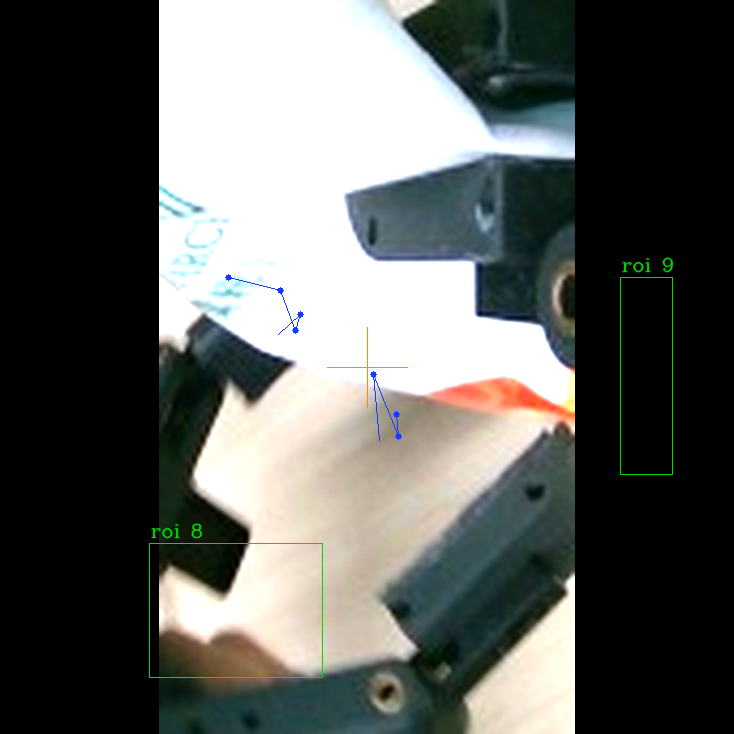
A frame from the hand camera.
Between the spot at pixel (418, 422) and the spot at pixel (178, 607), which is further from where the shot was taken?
The spot at pixel (178, 607).
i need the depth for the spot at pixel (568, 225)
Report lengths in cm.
Around 6.9cm.
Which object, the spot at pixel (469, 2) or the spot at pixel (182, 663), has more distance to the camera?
The spot at pixel (182, 663).
